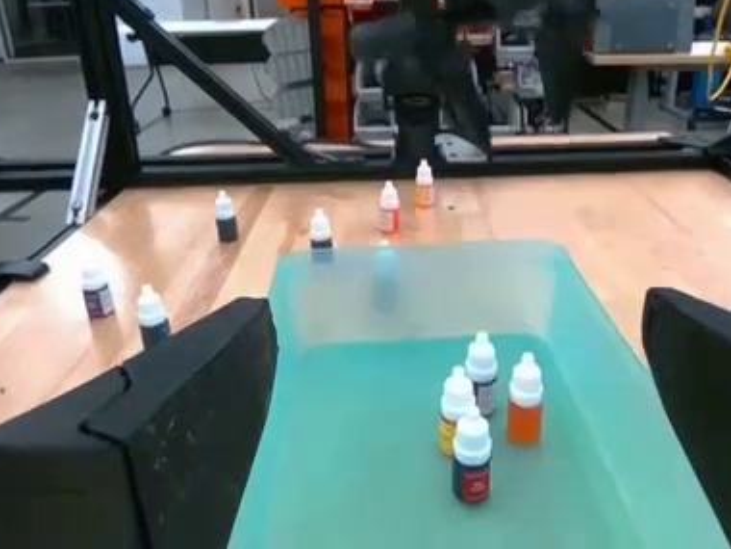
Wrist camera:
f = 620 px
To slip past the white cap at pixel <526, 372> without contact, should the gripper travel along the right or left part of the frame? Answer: left
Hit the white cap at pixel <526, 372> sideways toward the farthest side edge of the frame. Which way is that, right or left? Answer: left
